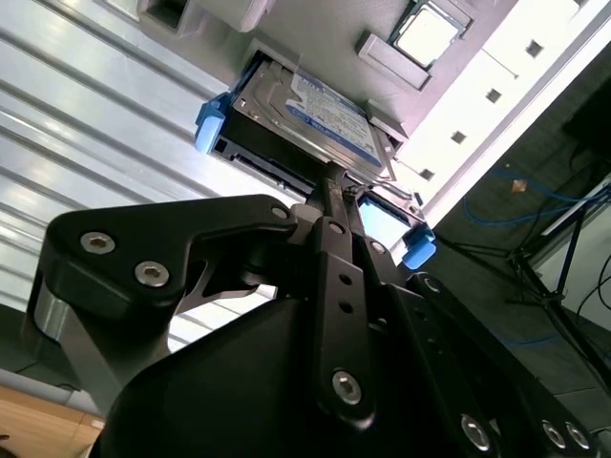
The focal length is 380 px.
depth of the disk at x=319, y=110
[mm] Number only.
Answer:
210
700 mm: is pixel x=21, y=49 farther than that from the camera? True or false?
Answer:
False.
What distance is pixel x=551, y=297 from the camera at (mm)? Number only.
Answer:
991
